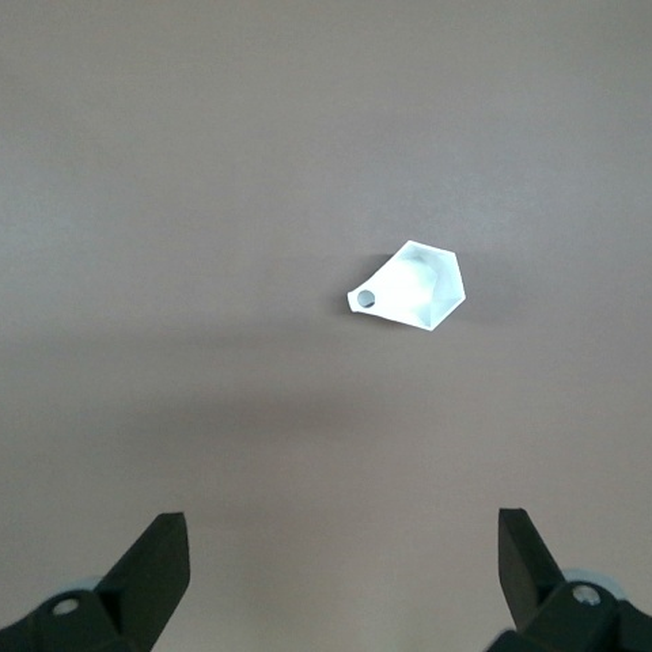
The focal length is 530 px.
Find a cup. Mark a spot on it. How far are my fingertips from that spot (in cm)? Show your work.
Where the fingertips would meet: at (343, 519), depth ≈ 16.4 cm
Cup: at (410, 285), depth ≈ 54.6 cm
Forward = object depth − fingertip depth = 54.6 − 16.4 = 38.2 cm
Right of the fingertips ≈ 4.4 cm
Down from the fingertips ≈ -10.3 cm
Straight-line distance = √(forward² + right² + down²) = √(38.2² + 4.4² + (-10.3)²) = 39.8 cm
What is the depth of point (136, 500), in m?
0.623
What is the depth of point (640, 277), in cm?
59.2
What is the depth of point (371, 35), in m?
0.558
